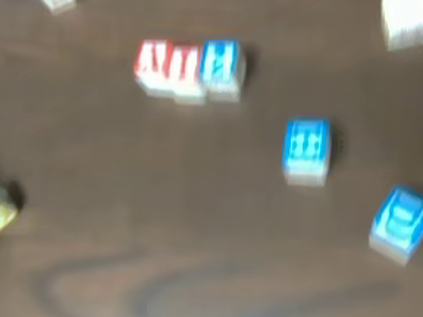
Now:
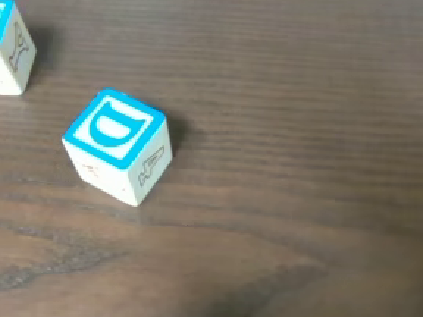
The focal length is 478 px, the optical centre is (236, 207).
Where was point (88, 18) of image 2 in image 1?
[361, 115]
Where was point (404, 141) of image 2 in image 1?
out of view
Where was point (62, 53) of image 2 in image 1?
[346, 143]
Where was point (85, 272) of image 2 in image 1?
[379, 294]
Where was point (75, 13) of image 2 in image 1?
[352, 112]
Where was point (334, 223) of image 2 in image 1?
out of view
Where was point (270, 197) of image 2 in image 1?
out of view
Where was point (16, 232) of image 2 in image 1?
[336, 267]
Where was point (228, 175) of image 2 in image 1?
out of view
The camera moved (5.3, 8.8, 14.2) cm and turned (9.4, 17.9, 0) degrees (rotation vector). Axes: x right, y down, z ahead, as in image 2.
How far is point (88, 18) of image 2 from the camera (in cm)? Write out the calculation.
Match in image 1: (361, 115)
Lens distortion: small
With the camera's turn undone = (361, 115) rotated by (-9.4, -17.9, 0) degrees = (208, 197)
Shift in y = 197 - 18 = 179 px
Pixels from centre = 197 - 207 = -10 px
Depth = (focal length · move down - pixels from centre · move ahead) / shift = (478 · 8.8 - (-10) · 14.2) / 179 = (4206.4 - (-142)) / 179 = 4348.4 / 179 = 24.3 cm
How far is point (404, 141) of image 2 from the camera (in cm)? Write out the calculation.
Match in image 1: out of view, so can't triangulate
Estimated depth ≈ 21.3 cm
